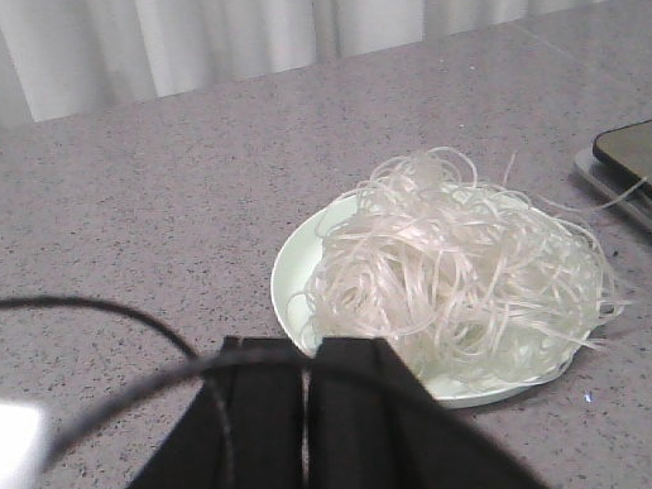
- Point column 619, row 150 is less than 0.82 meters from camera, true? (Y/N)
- Y
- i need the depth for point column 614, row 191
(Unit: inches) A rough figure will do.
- around 16 inches
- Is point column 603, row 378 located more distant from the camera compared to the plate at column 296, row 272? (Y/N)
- N
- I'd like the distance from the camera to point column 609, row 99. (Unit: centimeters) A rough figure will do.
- around 54 centimeters
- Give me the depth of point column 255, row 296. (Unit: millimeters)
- around 386 millimeters
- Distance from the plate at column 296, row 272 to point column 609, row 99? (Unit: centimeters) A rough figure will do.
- around 34 centimeters
